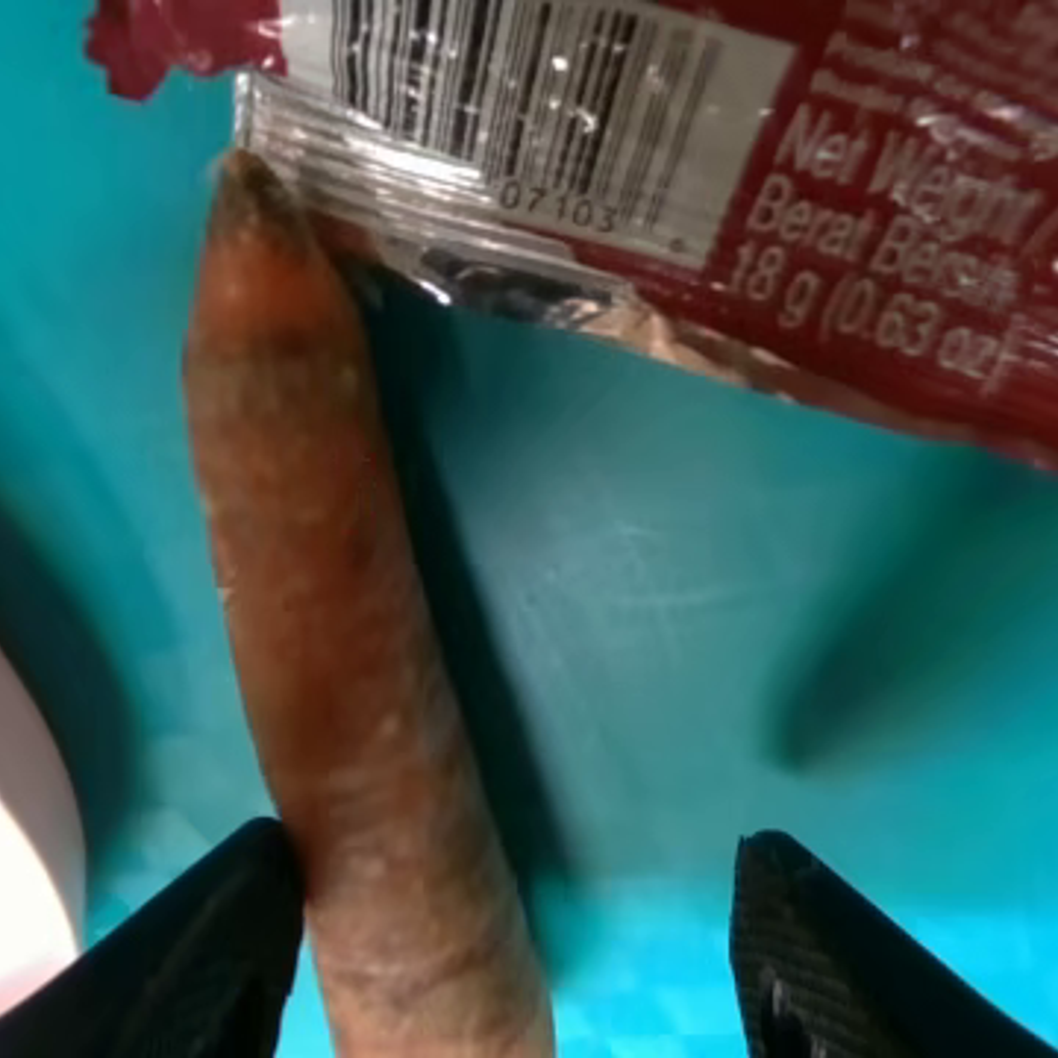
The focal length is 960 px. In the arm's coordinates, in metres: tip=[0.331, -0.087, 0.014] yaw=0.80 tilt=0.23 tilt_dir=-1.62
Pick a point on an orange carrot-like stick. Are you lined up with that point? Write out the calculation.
Orange carrot-like stick: at (430, 971)
Going straight down, the gripper lands at: (511, 869)
Gap right in the image ≈ -0.007 m
Gap up in the image ≈ -0.006 m
Image right, in the arm's axes = (cos(yaw), sin(yaw)) = (cos(0.80), sin(0.80)) = (0.697, 0.717)
Image up, in the arm's axes = (-sin(yaw), cos(yaw)) = (-0.717, 0.697)
Move = gap right · image right + gap up · image up = -0.007 · (0.697, 0.717) + (-0.006) · (-0.717, 0.697) = (-0.001, -0.009) m
New position = tip + move = (0.331, -0.087) + (-0.001, -0.009) = (0.330, -0.096) m
Distance to move = √((-0.001)² + (-0.009)²) = 0.009 m
Lined up (within 0.02 m)? 0.009 < 0.02, so yes
